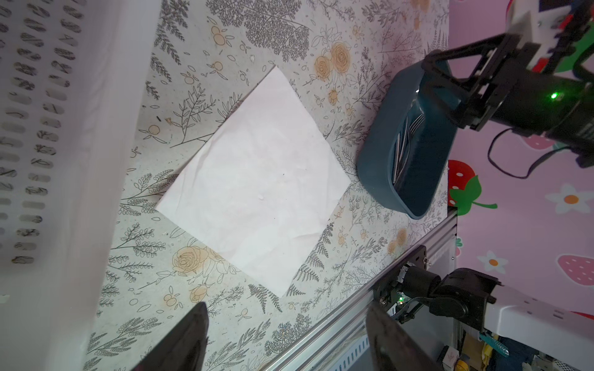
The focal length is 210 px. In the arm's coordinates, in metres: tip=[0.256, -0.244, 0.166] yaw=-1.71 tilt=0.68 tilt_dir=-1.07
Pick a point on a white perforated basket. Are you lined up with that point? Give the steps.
White perforated basket: at (75, 47)
Where the gripper would land if lowered vertically: (207, 237)
Gap right in the image ≈ -0.090 m
Gap up in the image ≈ 0.150 m
Image right, in the arm's axes = (cos(yaw), sin(yaw)) = (cos(-1.71), sin(-1.71)) = (-0.139, -0.990)
Image up, in the arm's axes = (-sin(yaw), cos(yaw)) = (0.990, -0.139)
Move = gap right · image right + gap up · image up = -0.090 · (-0.139, -0.990) + 0.150 · (0.990, -0.139) = (0.161, 0.068) m
Target = tip + move = (0.256, -0.244) + (0.161, 0.068) = (0.417, -0.176) m
Length of the move = √(0.161² + 0.068²) = 0.175 m
Lined up (within 0.02 m)? 0.175 ≥ 0.02, so no
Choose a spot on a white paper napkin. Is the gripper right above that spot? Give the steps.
White paper napkin: at (254, 195)
Where the gripper would land if lowered vertically: (207, 237)
Gap right in the image ≈ 0.057 m
Gap up in the image ≈ 0.037 m
Image right, in the arm's axes = (cos(yaw), sin(yaw)) = (cos(-1.71), sin(-1.71)) = (-0.139, -0.990)
Image up, in the arm's axes = (-sin(yaw), cos(yaw)) = (0.990, -0.139)
Move = gap right · image right + gap up · image up = 0.057 · (-0.139, -0.990) + 0.037 · (0.990, -0.139) = (0.029, -0.062) m
Target = tip + move = (0.256, -0.244) + (0.029, -0.062) = (0.285, -0.306) m
Length of the move = √(0.029² + (-0.062)²) = 0.068 m
Lined up (within 0.02 m)? 0.068 ≥ 0.02, so no
